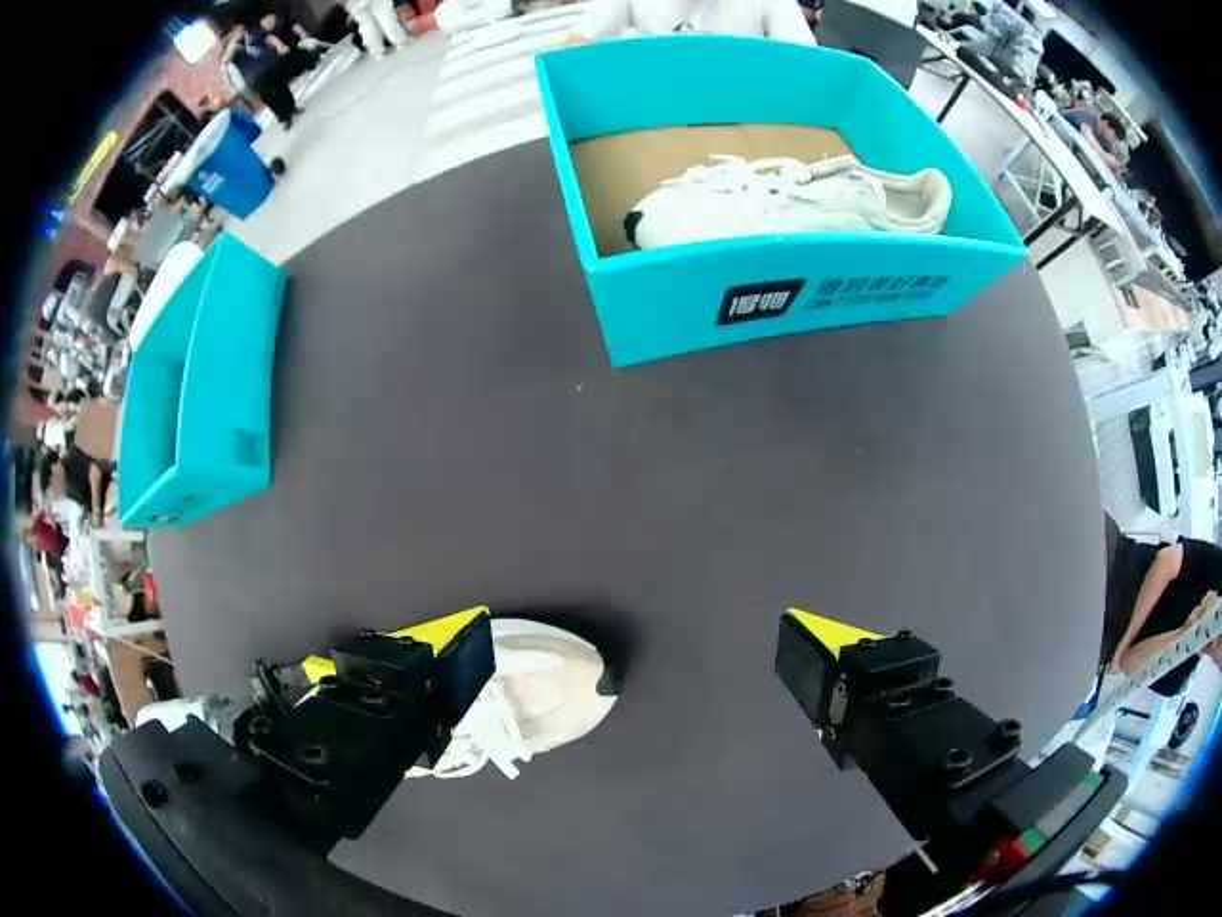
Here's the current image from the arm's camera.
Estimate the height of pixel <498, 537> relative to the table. Roughly 0.0 centimeters
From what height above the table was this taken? Roughly 30.4 centimeters
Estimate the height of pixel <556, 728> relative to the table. Roughly 6.7 centimeters
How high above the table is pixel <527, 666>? Roughly 6.4 centimeters
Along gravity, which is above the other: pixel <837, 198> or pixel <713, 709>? Pixel <837, 198>
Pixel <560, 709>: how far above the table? Roughly 6.6 centimeters
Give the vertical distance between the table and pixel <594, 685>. Roughly 6.1 centimeters
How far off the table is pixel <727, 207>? Roughly 8.2 centimeters
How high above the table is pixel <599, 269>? Roughly 14.0 centimeters
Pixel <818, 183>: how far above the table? Roughly 10.1 centimeters
